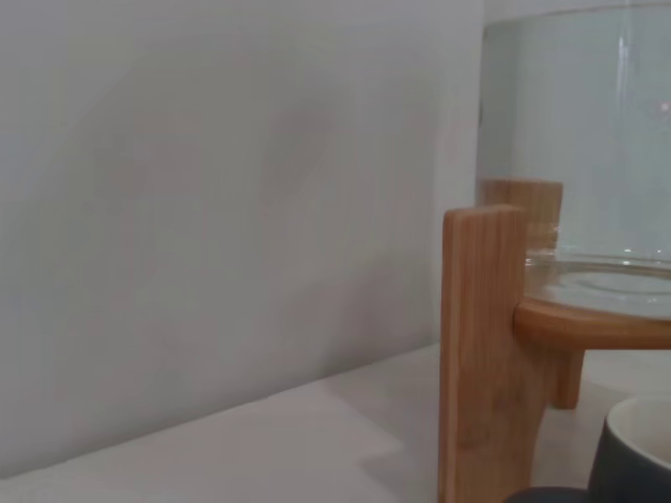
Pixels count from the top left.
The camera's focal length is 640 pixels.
<question>Find the depth of the jug wall at (588, 137). Answer in mm.</question>
<answer>265 millimeters</answer>
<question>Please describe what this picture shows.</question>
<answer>A clear glass container rests in a wooden stand on a pale surface by a plain light wall, with part of a dark cup with a white inside at the lower right.</answer>
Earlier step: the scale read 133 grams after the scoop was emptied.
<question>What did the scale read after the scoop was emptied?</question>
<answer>133 grams</answer>
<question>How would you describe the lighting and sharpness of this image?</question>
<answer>Dim and slightly soft</answer>
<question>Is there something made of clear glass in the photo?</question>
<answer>Yes, there is a clear glass container on the right.</answer>
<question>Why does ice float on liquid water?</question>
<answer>Ice floats because it is less dense than liquid water.</answer>
